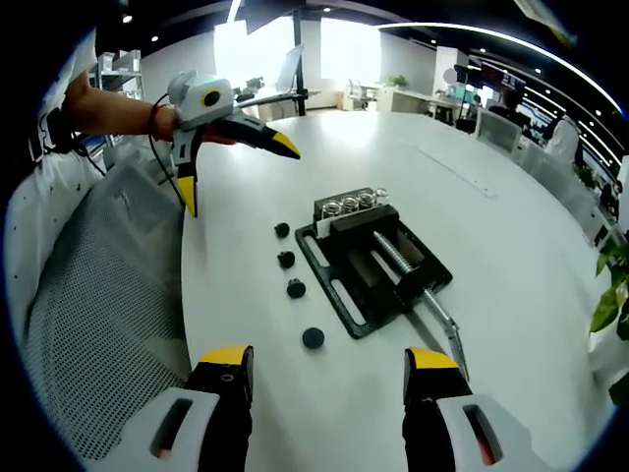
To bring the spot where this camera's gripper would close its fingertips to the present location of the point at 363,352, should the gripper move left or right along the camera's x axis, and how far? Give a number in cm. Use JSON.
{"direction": "right", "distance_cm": 3.1}

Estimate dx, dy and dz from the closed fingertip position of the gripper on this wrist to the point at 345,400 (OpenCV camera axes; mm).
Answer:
(14, 63, 16)

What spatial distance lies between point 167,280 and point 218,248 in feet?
0.302

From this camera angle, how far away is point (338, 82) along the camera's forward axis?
362.9 centimetres

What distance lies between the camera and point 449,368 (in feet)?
0.344

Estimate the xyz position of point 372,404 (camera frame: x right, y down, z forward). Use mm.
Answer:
(41, 129, 137)

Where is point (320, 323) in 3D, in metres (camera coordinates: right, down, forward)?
(-0.003, 0.068, 0.190)

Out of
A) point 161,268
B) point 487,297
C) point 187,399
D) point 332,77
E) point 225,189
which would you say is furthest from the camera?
point 332,77

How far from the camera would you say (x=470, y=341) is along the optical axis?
0.165 metres

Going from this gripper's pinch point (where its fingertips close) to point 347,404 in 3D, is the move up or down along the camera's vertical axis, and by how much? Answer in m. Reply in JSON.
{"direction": "down", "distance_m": 0.066}

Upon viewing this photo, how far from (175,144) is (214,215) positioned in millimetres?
138

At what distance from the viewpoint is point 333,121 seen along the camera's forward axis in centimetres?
66.7

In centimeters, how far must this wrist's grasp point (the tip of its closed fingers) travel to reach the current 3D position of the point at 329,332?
6.0

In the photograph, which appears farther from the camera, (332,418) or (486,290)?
(486,290)

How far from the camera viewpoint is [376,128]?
623mm

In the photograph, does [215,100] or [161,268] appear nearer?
[215,100]

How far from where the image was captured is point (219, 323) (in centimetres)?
18.6

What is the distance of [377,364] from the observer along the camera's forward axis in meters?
0.162

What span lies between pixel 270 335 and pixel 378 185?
300mm

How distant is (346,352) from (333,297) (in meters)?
0.056

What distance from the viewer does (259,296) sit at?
209mm

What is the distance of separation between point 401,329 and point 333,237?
117mm

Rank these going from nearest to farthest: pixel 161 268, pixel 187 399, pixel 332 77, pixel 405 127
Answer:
pixel 187 399 → pixel 161 268 → pixel 405 127 → pixel 332 77

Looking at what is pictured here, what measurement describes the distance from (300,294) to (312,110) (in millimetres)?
4991

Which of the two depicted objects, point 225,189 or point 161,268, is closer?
point 161,268

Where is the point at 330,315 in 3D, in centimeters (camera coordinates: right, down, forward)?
(0.6, 6.2, 19.6)

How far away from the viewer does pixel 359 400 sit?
14.0 cm
